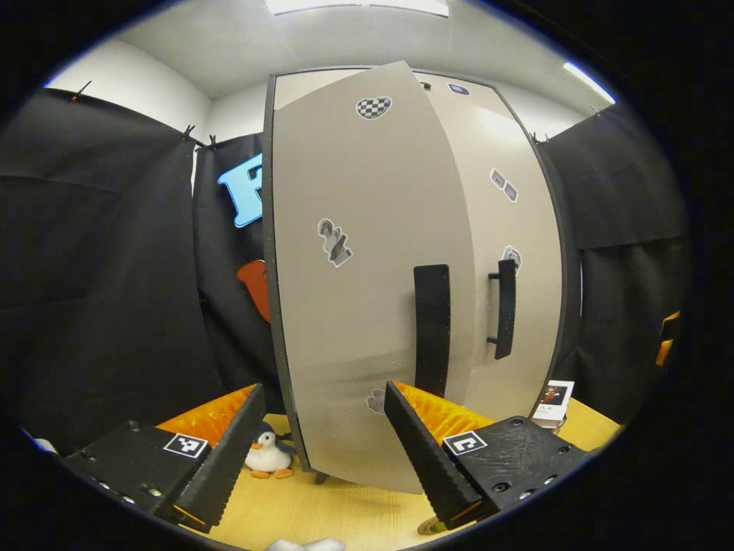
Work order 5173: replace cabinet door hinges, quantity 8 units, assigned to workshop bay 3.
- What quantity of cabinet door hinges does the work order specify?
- The work order specifies 8 units of cabinet door hinges.
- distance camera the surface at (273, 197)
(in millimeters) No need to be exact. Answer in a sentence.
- The picture puts the surface at (273, 197) at a depth of 318 millimeters.
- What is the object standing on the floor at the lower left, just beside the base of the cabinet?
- A toy penguin
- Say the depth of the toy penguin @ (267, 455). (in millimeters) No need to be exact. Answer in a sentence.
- From where the picture was taken, the toy penguin @ (267, 455) is about 427 millimeters away.
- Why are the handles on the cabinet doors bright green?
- They are not green; they are black.
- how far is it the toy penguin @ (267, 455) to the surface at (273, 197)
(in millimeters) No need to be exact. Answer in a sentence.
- The distance from the toy penguin @ (267, 455) to the surface at (273, 197) is 666 millimeters.
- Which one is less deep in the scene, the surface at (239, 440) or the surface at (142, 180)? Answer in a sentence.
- Of the surface at (239, 440) and the surface at (142, 180), the shallower in depth is the surface at (239, 440).
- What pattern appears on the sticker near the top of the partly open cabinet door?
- A black and white checkered pattern
